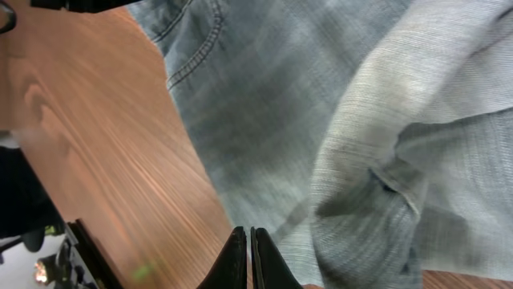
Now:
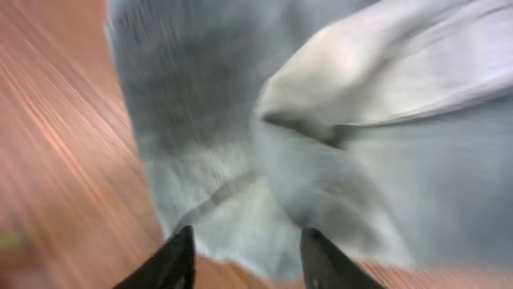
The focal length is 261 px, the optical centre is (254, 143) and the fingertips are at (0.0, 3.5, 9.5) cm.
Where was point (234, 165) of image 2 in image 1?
[301, 183]
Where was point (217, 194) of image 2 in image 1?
[292, 215]
